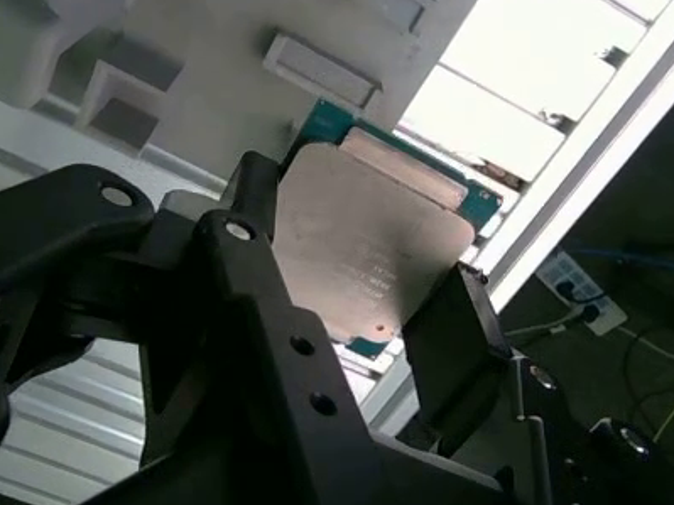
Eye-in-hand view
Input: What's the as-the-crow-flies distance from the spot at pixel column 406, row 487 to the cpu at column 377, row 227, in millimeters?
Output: 70 mm.
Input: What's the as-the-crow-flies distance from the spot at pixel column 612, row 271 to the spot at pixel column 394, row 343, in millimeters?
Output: 1036 mm.
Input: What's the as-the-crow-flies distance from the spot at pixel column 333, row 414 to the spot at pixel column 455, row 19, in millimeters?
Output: 278 mm.
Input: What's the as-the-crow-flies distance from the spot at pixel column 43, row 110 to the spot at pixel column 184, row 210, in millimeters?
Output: 272 mm.
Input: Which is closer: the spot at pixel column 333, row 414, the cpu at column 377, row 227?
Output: The spot at pixel column 333, row 414.
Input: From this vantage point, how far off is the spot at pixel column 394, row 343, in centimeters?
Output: 43.2 cm.
